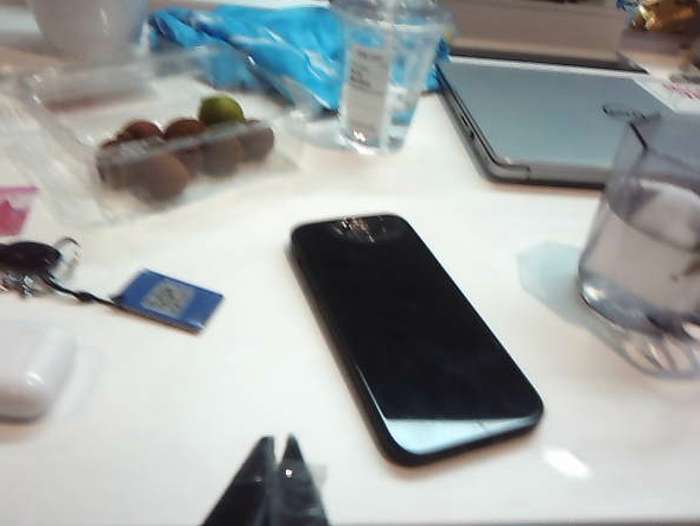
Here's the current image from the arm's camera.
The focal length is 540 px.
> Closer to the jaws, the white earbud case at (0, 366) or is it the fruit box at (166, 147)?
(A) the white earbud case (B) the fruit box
A
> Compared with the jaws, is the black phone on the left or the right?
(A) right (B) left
A
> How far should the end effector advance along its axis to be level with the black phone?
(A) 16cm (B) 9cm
A
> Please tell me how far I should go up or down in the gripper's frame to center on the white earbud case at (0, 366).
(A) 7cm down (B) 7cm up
A
